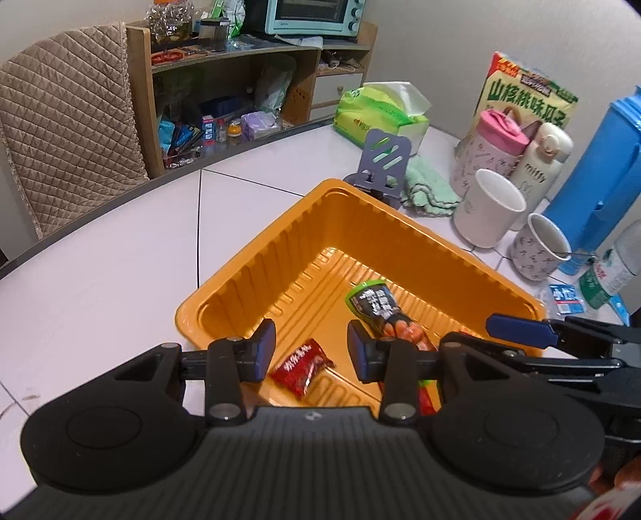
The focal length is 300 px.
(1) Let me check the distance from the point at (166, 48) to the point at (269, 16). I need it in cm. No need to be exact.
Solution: 34
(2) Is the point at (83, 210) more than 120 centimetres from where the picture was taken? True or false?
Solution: False
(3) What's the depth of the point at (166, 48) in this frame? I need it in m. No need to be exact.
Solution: 0.65
